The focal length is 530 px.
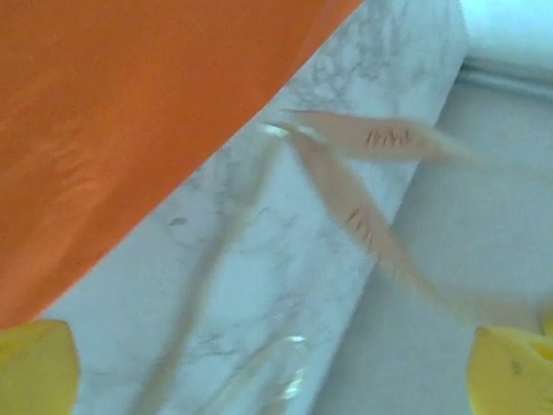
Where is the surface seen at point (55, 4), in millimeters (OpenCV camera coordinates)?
(-85, -78, 198)

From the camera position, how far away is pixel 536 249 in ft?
2.256

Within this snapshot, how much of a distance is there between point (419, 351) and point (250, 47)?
541mm

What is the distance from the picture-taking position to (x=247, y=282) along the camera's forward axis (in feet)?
1.458

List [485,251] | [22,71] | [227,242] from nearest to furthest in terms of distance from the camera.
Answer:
[22,71], [227,242], [485,251]

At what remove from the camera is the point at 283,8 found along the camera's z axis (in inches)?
11.78

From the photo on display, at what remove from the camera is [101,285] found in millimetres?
305

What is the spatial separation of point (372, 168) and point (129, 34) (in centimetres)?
40.6

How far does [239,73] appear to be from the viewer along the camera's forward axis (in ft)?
0.956

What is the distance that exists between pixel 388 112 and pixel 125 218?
38.4 cm

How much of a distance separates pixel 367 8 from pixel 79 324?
34.4cm

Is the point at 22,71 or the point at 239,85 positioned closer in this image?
the point at 22,71

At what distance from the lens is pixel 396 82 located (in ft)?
1.849

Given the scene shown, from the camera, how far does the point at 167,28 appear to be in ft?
0.795

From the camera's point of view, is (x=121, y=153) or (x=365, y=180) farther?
(x=365, y=180)

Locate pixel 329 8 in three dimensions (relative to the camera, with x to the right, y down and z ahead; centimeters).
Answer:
(3.4, -12.6, 32.9)

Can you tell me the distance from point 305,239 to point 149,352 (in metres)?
0.196

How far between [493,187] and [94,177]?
2.049ft

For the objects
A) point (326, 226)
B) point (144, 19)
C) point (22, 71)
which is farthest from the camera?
point (326, 226)

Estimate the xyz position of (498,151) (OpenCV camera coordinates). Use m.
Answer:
(0.314, -0.080, 0.742)

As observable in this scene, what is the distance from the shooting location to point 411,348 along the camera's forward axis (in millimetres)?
711

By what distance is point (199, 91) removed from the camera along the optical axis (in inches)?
10.70

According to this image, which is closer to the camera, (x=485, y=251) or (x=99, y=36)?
(x=99, y=36)
